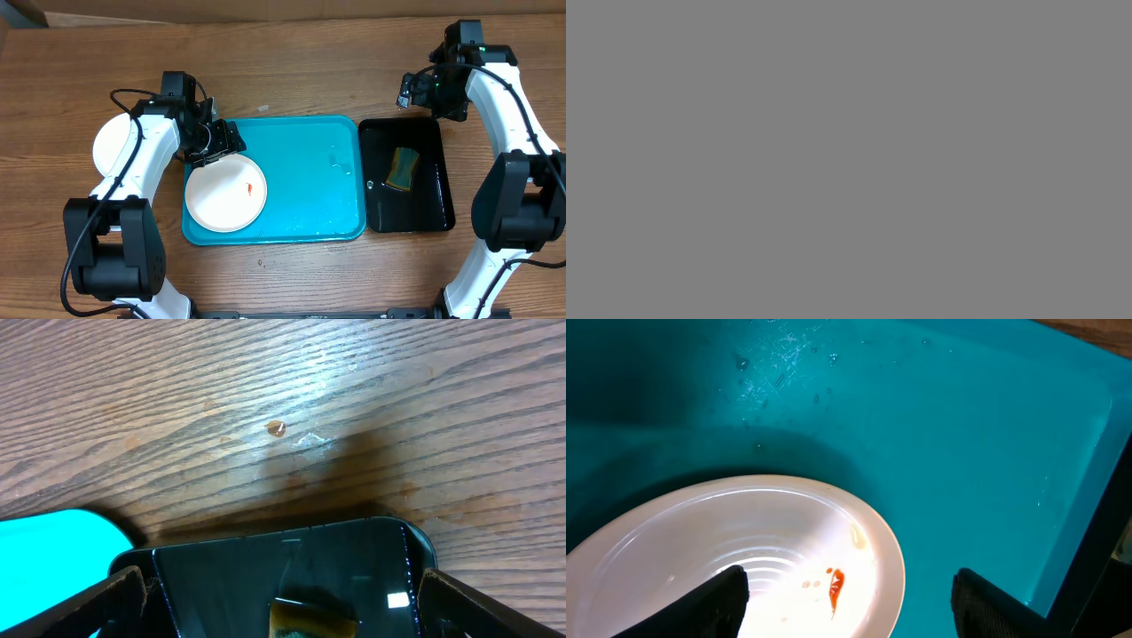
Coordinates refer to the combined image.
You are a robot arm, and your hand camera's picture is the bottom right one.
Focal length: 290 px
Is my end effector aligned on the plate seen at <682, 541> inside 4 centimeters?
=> nope
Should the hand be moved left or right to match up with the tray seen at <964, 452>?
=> right
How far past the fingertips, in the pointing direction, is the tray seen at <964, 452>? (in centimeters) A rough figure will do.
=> 12
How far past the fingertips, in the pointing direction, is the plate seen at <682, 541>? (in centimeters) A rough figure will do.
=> 4
